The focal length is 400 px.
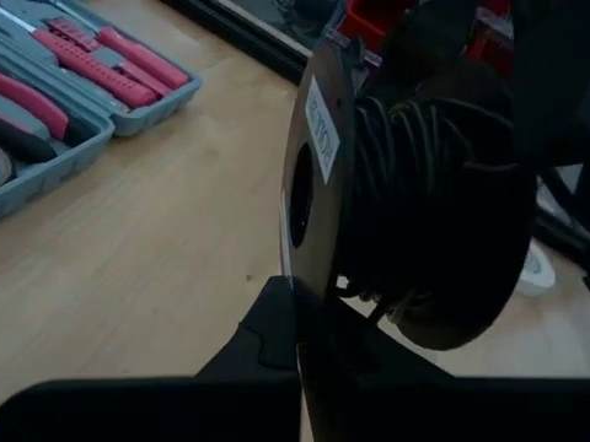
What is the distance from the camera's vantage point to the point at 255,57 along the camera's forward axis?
22.05 inches

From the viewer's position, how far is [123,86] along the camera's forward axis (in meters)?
0.31

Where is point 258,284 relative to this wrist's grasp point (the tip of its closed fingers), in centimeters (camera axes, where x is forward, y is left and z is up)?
(15.9, 2.5, -2.3)

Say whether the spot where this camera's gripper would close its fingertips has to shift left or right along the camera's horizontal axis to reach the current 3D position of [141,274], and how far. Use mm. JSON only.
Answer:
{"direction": "left", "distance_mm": 90}

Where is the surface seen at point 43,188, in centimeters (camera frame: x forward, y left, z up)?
(21.9, 14.7, 1.9)

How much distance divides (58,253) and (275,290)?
0.17 meters

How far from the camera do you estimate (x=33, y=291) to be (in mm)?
186

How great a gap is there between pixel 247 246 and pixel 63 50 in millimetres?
216

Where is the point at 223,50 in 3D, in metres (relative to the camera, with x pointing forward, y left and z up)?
(0.529, 0.097, 0.229)

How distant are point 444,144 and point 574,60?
2.7 centimetres

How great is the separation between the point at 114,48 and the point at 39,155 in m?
0.17

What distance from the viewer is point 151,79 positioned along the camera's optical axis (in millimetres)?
345

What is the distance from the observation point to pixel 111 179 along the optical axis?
26.6 centimetres

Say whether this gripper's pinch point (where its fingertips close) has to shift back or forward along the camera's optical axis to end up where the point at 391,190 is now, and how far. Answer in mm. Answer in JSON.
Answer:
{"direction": "back", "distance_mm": 18}

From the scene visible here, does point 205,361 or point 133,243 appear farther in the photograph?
point 133,243

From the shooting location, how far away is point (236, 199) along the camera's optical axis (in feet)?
1.05

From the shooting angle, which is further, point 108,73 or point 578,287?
point 578,287

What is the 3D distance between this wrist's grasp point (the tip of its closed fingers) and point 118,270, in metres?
0.15

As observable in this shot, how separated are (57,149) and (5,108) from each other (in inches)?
1.49

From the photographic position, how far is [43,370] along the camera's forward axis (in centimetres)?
16.5

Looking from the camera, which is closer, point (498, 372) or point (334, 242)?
point (334, 242)

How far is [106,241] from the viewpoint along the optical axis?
229mm

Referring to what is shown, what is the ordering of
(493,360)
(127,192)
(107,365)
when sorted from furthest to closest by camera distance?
(493,360) > (127,192) > (107,365)

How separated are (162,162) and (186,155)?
0.03 meters

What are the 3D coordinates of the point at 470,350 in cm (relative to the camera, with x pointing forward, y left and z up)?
(32.9, -14.0, -10.4)

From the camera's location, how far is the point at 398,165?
9.3cm

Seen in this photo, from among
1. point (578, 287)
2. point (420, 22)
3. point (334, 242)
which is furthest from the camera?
point (578, 287)
